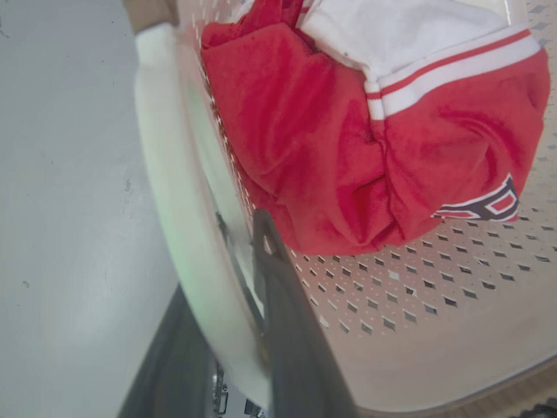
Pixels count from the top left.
The camera depth at pixel (336, 227) is seventeen centimetres.
Pixel (64, 24) has a depth from the camera of thirty-four centimetres.
From the camera, pixel (14, 358) is more distant than pixel (109, 108) by six centimetres.
From where the picture was taken, pixel (120, 132) is about thirty-nine centimetres away.
Pixel (68, 100) appears at a camera distance of thirty-six centimetres.
Pixel (69, 140) sits thirty-eight centimetres from the camera.
The straight-line distance between pixel (69, 140) and pixel (14, 358) is forty centimetres.
